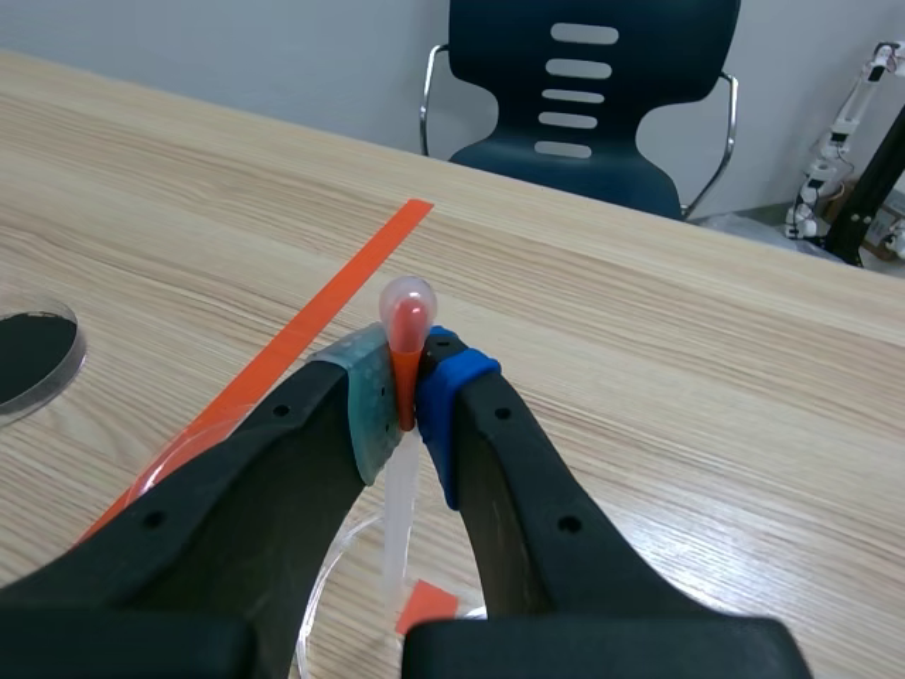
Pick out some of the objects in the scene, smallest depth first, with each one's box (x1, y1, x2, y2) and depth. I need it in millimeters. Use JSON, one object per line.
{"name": "clear petri dish", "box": [297, 494, 485, 679], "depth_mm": 206}
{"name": "orange tape strip", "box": [396, 580, 458, 635], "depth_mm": 214}
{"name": "clear petri dish", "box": [126, 405, 255, 504], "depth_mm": 256}
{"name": "orange tape strip", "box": [79, 199, 433, 542], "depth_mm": 286}
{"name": "clear petri dish", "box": [0, 293, 86, 426], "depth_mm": 291}
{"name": "dark blue chair", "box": [420, 0, 740, 219], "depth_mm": 966}

